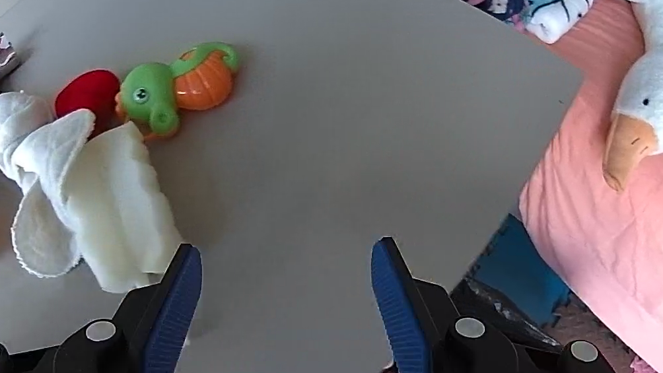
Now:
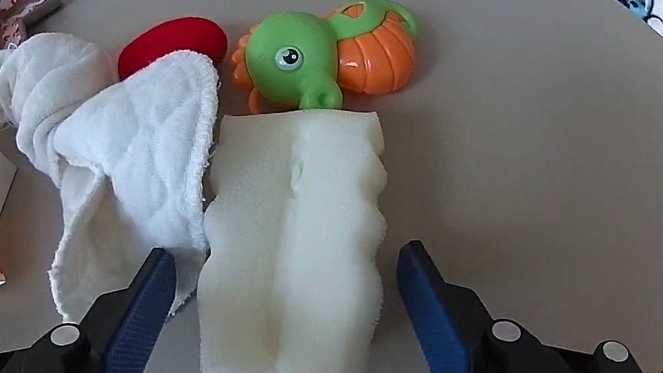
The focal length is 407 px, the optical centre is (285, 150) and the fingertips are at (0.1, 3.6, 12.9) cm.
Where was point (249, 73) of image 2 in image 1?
[123, 106]
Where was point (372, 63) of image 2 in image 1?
[195, 90]
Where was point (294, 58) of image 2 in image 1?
[144, 94]
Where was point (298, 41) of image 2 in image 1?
[146, 83]
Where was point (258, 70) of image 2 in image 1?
[125, 104]
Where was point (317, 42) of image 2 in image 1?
[159, 82]
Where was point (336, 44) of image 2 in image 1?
[172, 81]
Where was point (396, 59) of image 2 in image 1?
[212, 85]
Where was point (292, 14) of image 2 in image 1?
[148, 64]
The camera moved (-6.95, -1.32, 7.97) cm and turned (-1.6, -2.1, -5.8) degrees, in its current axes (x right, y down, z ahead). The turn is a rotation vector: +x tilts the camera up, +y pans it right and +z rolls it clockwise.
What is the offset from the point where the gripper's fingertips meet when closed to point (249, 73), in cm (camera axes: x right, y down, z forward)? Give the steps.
Same point in image 1: (123, 106)
Lens distortion: too large to triangulate
Depth by eye ≈ 14.2 cm
Right of the camera = (x - centre x) · depth / focal length = (249 - 285) · 14.2 / 407 = -1.3 cm
Down from the camera = (y - centre y) · depth / focal length = (73 - 150) · 14.2 / 407 = -2.7 cm
From the fingertips = (right, down, depth) - fingertips = (-1.3, -2.7, 14.2) - (0.1, 3.6, 12.9) = (-1.4, -6.3, 1.3) cm
Between the fingers? no
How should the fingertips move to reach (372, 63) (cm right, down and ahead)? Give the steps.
Same point in image 1: (195, 90)
Lens distortion: small
Without the rotation = (195, 90) rotated by (1.6, 2.1, 5.8) degrees = (217, 71)
Parallax in x = 217 - 372 = -155 px
Pixels from centre = 217 - 285 = -68 px
Depth = (focal length · move right - pixels from centre · move ahead) / parallax = (407 · (-6.95) - (-68) · 7.97) / (-155) = (-2828.65 - (-541.96)) / (-155) = -2286.69 / (-155) = 14.8 cm
Right of the camera = (x - centre x) · depth / focal length = (372 - 285) · 14.8 / 407 = 3.2 cm
Down from the camera = (y - centre y) · depth / focal length = (63 - 150) · 14.8 / 407 = -3.2 cm
From the fingertips = (right, down, depth) - fingertips = (3.2, -3.2, 14.8) - (0.1, 3.6, 12.9) = (3.1, -6.8, 1.9) cm
Between the fingers? no
